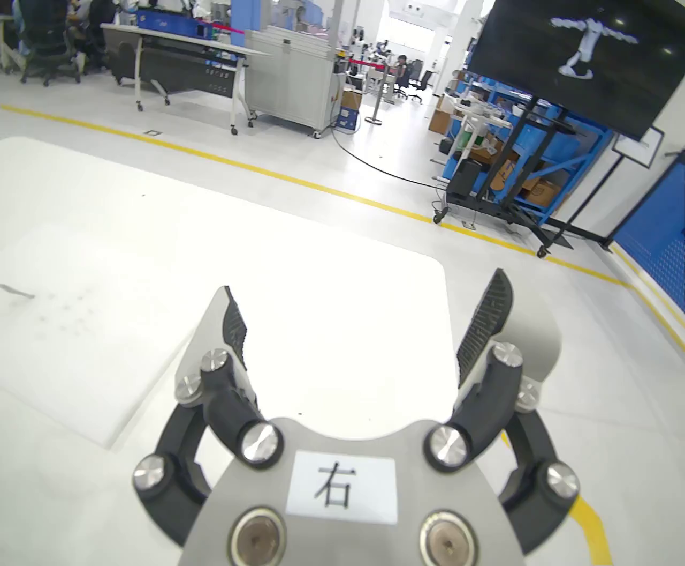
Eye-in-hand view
| camera-to-point (x=301, y=178) distance | 2.23 m. |
| point (x=434, y=137) depth from viewpoint | 4.18 m. |
| depth of point (x=461, y=293) | 1.61 m. |
| estimated 3D distance, point (x=497, y=225) to point (x=201, y=146) | 2.85 m. |
| shallower of point (x=201, y=146) and point (x=429, y=39) | Point (x=201, y=146). |
